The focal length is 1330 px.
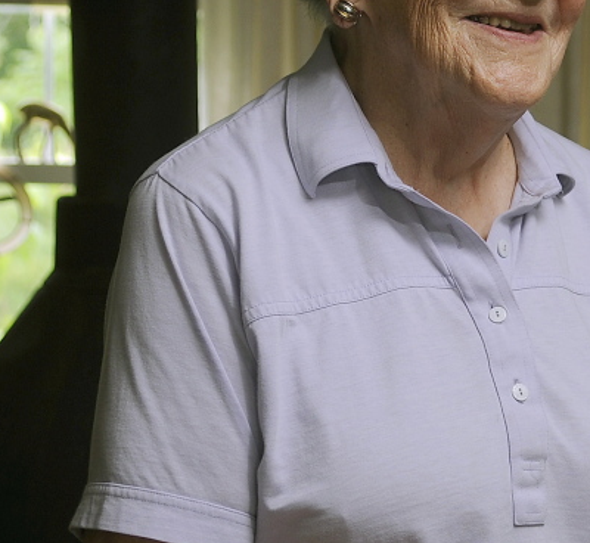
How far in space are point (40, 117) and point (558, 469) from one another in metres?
2.42

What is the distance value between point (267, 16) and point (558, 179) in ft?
6.64

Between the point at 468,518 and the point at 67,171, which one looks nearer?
the point at 468,518

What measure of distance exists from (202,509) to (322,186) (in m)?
0.27

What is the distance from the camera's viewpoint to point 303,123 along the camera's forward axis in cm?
107

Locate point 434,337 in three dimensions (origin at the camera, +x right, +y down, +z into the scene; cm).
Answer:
(11, 5, 100)

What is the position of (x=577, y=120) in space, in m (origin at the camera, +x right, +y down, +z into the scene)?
(0.67, -0.36, 3.11)

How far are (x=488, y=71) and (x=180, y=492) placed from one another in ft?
1.31

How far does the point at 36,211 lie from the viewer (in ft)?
10.9

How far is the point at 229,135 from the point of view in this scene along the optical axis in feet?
3.48

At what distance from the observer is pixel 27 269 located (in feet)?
10.9

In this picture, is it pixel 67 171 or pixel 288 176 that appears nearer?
pixel 288 176

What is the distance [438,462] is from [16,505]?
4.06 feet

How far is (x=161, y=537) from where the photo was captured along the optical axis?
37.0 inches

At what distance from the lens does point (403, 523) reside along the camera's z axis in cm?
95

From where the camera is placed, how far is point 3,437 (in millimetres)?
2092

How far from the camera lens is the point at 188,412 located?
953 millimetres

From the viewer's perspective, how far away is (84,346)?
6.83 feet

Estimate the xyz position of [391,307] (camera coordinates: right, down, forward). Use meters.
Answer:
(0.07, 0.03, 1.00)

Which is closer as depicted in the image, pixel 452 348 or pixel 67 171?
pixel 452 348

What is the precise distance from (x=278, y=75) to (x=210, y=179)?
6.88ft
